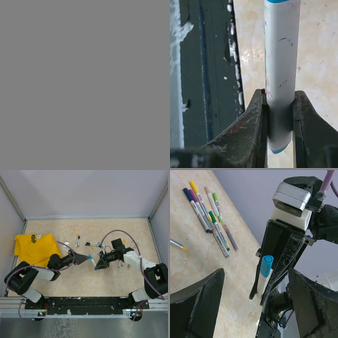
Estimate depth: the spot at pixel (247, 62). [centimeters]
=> 34.5 centimeters
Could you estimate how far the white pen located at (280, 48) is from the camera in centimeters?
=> 9.7 centimeters
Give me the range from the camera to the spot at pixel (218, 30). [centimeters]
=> 39.0 centimeters
